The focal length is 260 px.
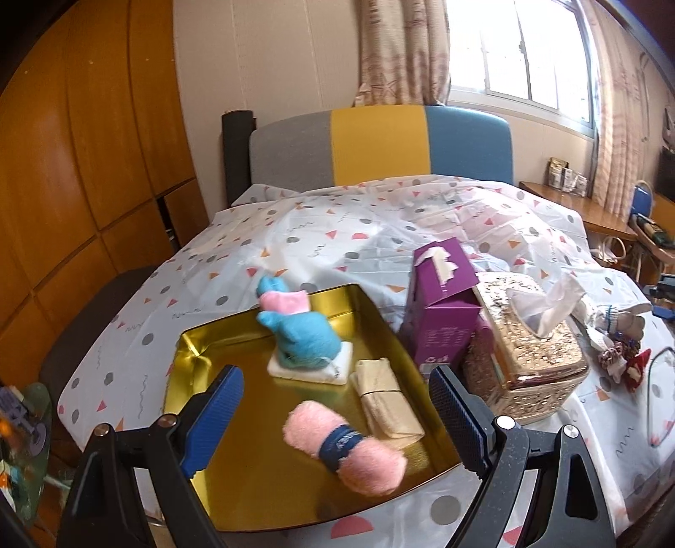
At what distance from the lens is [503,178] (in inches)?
32.19

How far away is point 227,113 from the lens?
965mm

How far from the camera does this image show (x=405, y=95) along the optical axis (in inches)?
34.03

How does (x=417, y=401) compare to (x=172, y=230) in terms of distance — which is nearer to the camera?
(x=417, y=401)

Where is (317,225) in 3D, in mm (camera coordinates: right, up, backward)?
(-44, 170, -623)

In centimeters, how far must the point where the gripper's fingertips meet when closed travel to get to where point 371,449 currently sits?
12.2

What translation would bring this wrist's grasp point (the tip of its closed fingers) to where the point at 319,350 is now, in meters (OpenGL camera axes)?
(-0.015, -0.023, -0.130)

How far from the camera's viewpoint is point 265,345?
1.194 ft

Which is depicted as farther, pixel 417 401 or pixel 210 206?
pixel 210 206

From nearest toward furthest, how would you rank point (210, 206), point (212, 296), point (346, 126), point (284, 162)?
point (212, 296), point (346, 126), point (284, 162), point (210, 206)

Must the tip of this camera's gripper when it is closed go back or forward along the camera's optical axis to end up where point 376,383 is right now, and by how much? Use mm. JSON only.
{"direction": "forward", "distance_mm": 134}

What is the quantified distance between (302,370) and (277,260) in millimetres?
301

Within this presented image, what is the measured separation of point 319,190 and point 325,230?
0.396m

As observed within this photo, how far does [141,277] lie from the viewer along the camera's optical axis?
65.9cm

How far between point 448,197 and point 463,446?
827 millimetres

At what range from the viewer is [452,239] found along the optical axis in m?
0.276

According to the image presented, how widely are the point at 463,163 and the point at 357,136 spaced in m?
0.429

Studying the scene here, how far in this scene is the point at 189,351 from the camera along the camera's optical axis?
0.338 metres

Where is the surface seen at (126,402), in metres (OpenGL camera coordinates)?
(-0.337, -0.175, -0.288)

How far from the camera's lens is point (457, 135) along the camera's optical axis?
0.794 m

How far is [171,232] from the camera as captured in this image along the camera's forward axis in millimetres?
1127

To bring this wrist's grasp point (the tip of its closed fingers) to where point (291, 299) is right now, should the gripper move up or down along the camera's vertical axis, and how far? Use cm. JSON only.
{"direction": "up", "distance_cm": 2.8}

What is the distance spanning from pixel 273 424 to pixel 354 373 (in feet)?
0.364

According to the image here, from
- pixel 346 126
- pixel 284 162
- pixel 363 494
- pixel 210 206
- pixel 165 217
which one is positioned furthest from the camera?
pixel 210 206

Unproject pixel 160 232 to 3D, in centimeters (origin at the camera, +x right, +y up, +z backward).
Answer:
(-87.7, 30.9, -105.9)

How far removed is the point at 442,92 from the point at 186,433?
1.291 m
